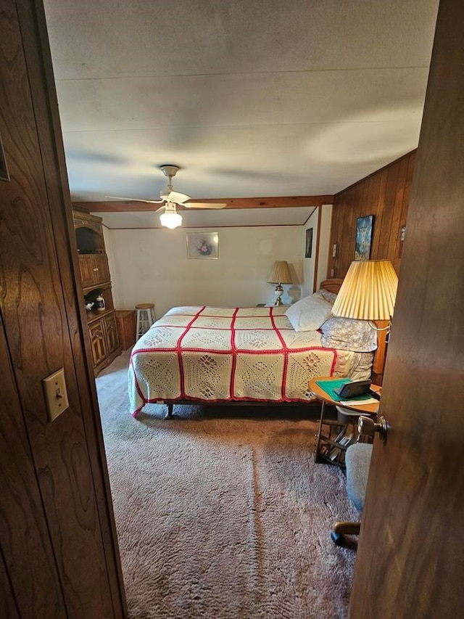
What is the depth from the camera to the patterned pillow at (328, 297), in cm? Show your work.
Edge pixels: (317, 291), (335, 298)
Real size across the view ~ 24.1 cm
Apparent size = sqrt((335 - 317)**2 + (298 - 291)**2) = 19 px
Focal length ~ 250 px
Distance from the camera = focal length * real size / apparent size = 250 * 24.1 / 19 = 317.1 cm
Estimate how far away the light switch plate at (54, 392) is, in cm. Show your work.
Edge pixels: (62, 368), (51, 422)
Real size across the view ~ 14.4 cm
Apparent size = sqrt((62 - 51)**2 + (422 - 368)**2) = 55 px
Distance from the camera = focal length * real size / apparent size = 250 * 14.4 / 55 = 65.5 cm
